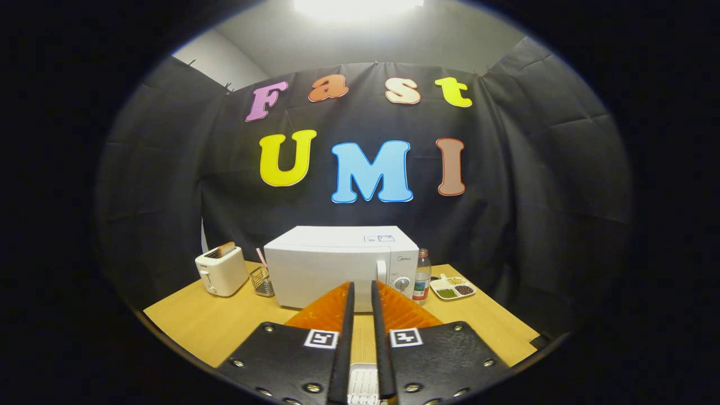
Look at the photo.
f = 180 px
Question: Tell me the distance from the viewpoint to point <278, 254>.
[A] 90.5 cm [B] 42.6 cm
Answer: B

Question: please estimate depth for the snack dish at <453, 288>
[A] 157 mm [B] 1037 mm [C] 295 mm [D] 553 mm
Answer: D

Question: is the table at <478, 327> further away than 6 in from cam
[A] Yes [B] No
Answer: A

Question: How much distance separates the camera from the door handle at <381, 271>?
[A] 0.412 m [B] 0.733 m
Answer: A

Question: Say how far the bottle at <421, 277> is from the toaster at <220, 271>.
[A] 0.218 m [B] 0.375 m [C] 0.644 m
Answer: C

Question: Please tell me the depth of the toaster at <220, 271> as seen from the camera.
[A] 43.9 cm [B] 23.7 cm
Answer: A

